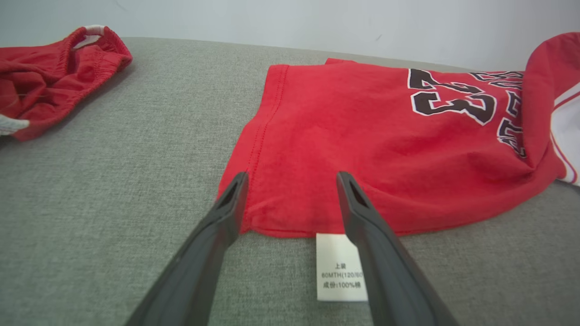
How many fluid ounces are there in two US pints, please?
32 US fluid ounces
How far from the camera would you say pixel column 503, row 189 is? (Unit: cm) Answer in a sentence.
Pixel column 503, row 189 sits about 14.7 cm away.
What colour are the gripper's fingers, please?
The gripper's fingers are dark grey.
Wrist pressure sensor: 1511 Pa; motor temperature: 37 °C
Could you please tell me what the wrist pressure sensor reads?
1511 Pa
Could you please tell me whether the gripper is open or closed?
The gripper is open, with a clear gap between its two fingers.
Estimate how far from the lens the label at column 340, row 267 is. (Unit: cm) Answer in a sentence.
The label at column 340, row 267 sits about 11.4 cm away.
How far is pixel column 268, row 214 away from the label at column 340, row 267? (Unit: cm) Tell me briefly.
About 4.6 cm.
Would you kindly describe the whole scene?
Two gripper fingers reach over a grey-green surface on which a red garment with dark, white-edged lettering is spread out. A small pale label with printed text sticks out from the garment's near edge, between the fingers. More red fabric with white parts lies at the left and right edges, and a pale wall is behind.
